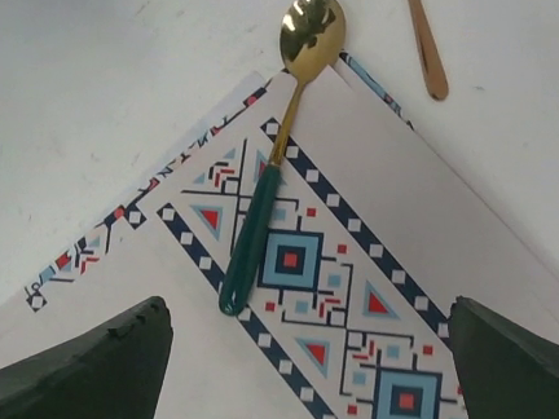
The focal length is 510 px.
Query: What is the distance between the camera and the point at column 284, row 98? Give it in centimeters.
Result: 29.8 centimetres
Query: Of the two, the point at column 96, row 5 and the point at column 171, row 396, which one is farther back?
Result: The point at column 96, row 5
Query: Guess how far the point at column 272, row 139 is from the lens. Give it in centimeters.
Result: 29.5 centimetres
Query: Say the depth of the point at column 282, row 126. Give it in centimeters.
Result: 29.0 centimetres
Query: Find the depth of the point at column 375, row 410. Give it in centimeters.
Result: 25.3 centimetres
Query: Estimate, in the real 3D scene, the distance from the point at column 375, row 410 to the point at column 284, row 98. Give it in centimeters.
Result: 18.1 centimetres
